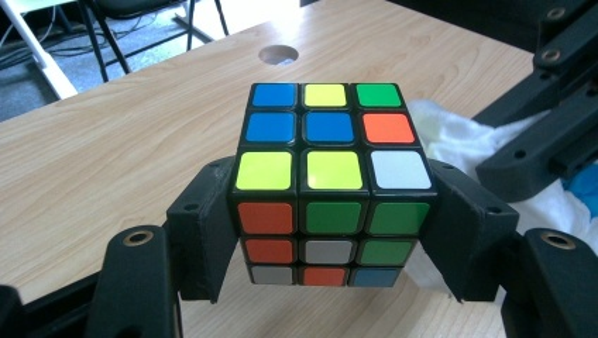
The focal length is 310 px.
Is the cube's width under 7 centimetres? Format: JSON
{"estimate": true}
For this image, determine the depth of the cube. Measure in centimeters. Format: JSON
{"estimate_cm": 7.5}
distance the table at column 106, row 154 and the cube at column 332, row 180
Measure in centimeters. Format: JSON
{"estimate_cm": 26.1}
